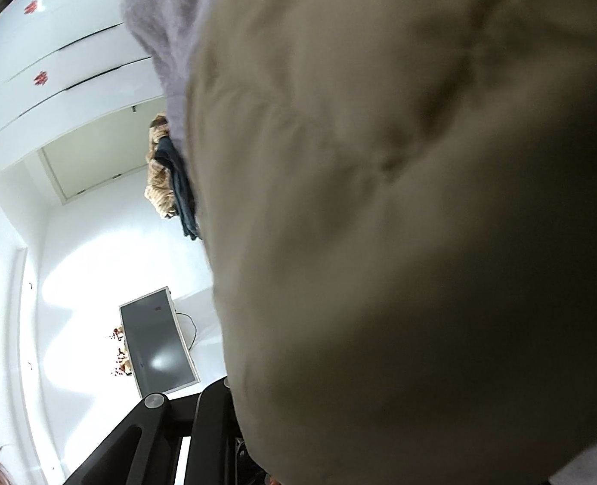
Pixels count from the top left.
Question: Checking: how far is point <181, 230> from the monitor at <158, 341>? A rough figure will do.
Answer: Around 1.1 m.

Question: Point <196, 282> or the monitor at <158, 341>: which one is farther away from the camera?
Answer: The farther one is point <196, 282>.

Question: Guess how far point <137, 231> is from the lens. A rough figure will do.
Answer: It's roughly 2.1 m from the lens.

Question: What's the straight distance from point <196, 282> over to point <102, 146>? A rough figure will do.
Answer: Around 1.8 m.

Question: Given point <112, 408> and point <181, 230>, return the one closer to the camera.
Answer: Point <112, 408> is closer to the camera.

Question: What distance is point <150, 223> from the camera at? A rough figure will do.
Answer: It's roughly 2.2 m from the lens.

Question: Not the pixel distance, the real one: how far is point <150, 223> from point <109, 182>? A rough figure will do.
Answer: Straight line: 1.1 m.

